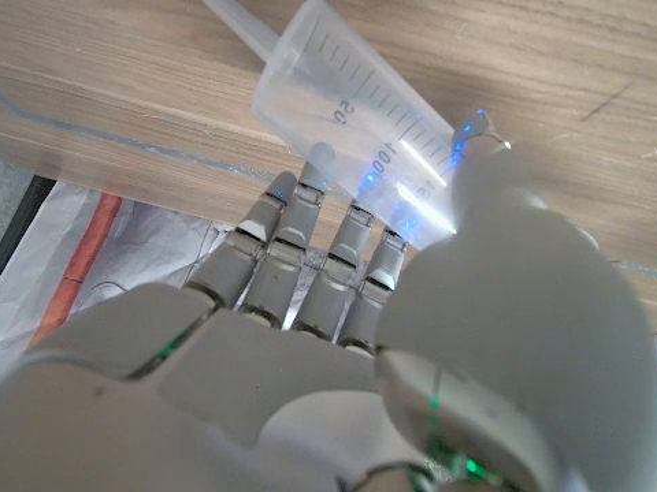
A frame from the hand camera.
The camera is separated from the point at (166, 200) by 55 centimetres.
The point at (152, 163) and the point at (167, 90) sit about 18 centimetres from each other.
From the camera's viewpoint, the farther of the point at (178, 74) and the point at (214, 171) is the point at (214, 171).
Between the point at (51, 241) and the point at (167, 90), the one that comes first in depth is the point at (167, 90).
